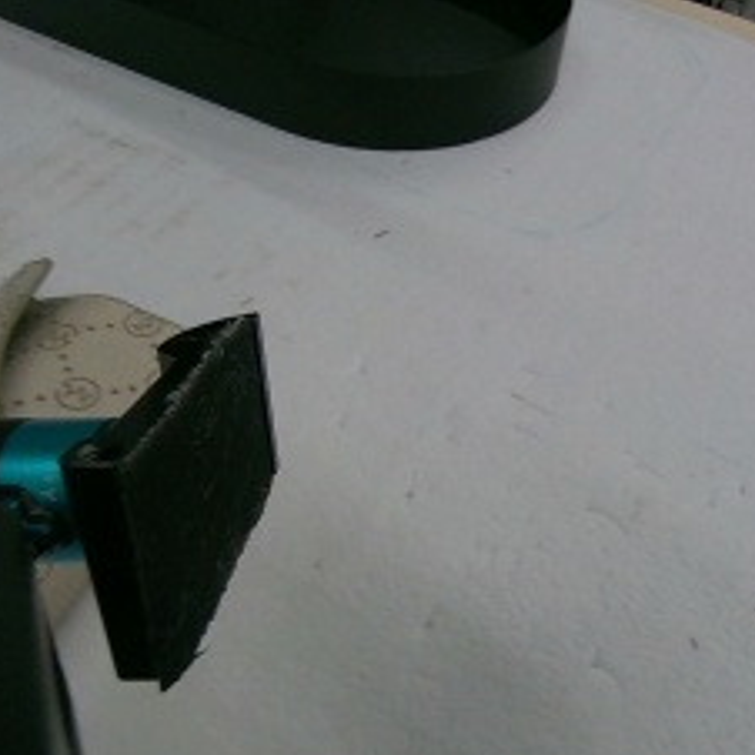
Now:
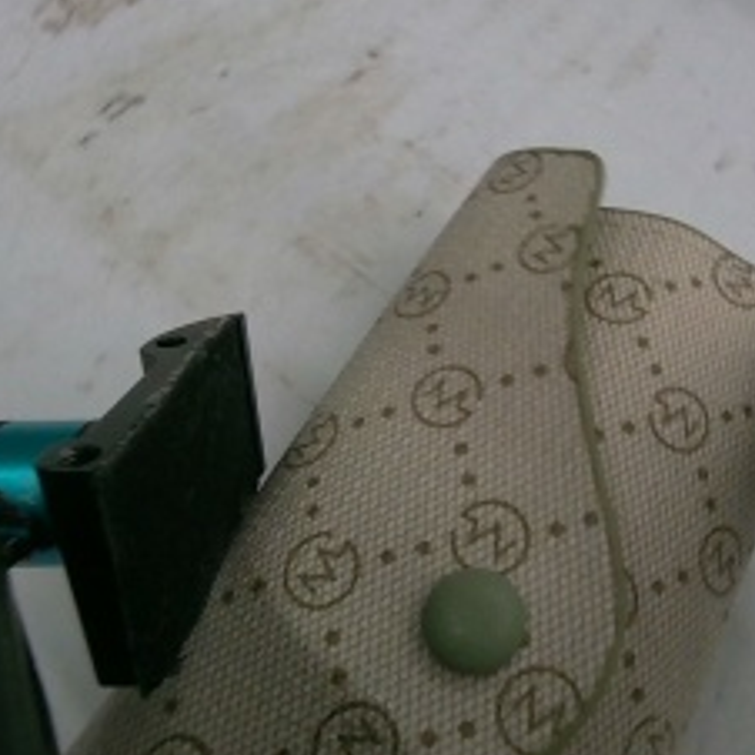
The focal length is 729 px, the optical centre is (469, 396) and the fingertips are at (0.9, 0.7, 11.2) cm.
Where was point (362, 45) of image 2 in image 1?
out of view
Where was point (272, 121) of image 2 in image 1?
out of view
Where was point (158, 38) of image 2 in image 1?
out of view
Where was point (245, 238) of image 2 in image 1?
out of view
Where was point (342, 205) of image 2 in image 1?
out of view
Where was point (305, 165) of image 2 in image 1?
out of view
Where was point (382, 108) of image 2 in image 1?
out of view
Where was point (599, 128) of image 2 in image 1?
[140, 260]
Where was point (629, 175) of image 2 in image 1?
[152, 286]
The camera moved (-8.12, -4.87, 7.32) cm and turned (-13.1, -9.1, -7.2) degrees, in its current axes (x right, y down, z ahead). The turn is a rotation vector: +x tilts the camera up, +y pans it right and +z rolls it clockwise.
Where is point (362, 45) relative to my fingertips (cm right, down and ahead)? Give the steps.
In image 1: out of view, so can't triangulate
Depth by eye ≈ 15.0 cm
Right of the camera = (x - centre x) × depth / focal length = (362 - 469) × 15.0 / 729 = -2.2 cm
Down from the camera = (y - centre y) × depth / focal length = (45 - 396) × 15.0 / 729 = -7.2 cm
Offset = (right, down, depth) - fingertips = (-2.2, -7.2, 15.0) - (0.9, 0.7, 11.2) = (-3.1, -7.9, 3.8) cm
Between the fingers? no
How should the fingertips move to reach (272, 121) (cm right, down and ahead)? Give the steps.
In image 1: out of view, so can't triangulate
Depth by eye ≈ 14.1 cm
Right of the camera = (x - centre x) × depth / focal length = (272 - 469) × 14.1 / 729 = -3.8 cm
Down from the camera = (y - centre y) × depth / focal length = (121 - 396) × 14.1 / 729 = -5.3 cm
Offset = (right, down, depth) - fingertips = (-3.8, -5.3, 14.1) - (0.9, 0.7, 11.2) = (-4.7, -6.0, 2.9) cm
Between the fingers? no
